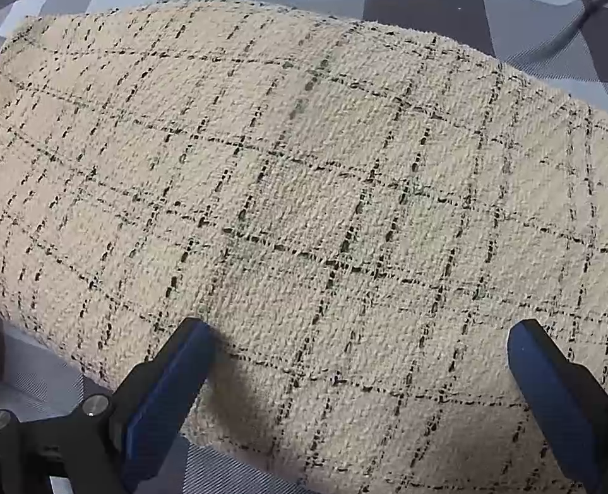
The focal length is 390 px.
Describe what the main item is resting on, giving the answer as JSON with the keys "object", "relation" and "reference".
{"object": "cream checked fabric item", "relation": "on", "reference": "grey and white patterned cloth"}
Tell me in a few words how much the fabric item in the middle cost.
Can't tell from the photo.
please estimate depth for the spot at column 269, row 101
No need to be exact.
Approximately 14cm
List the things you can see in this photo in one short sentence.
A cream fabric item with dark checked lines, a grey and white patterned cloth beneath it, and two gripper fingers with blue pads.
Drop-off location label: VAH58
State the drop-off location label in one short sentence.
The drop-off location label is VAH58.
